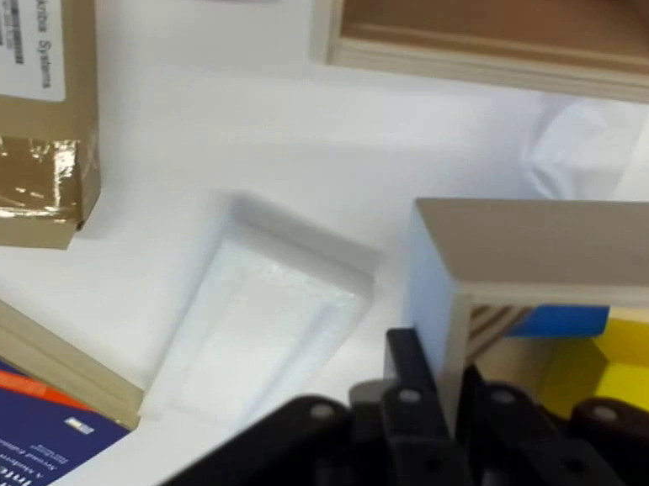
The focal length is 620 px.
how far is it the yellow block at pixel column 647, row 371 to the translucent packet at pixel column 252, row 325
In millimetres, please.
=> Taking depth into account, the yellow block at pixel column 647, row 371 and the translucent packet at pixel column 252, row 325 are 339 mm apart.
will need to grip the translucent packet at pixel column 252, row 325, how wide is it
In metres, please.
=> The span of the translucent packet at pixel column 252, row 325 from edge to edge is 0.12 m.
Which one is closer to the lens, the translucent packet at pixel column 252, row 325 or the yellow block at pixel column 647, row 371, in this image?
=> Looking at the translucent packet at pixel column 252, row 325 and the yellow block at pixel column 647, row 371, the camera sits closer to the yellow block.
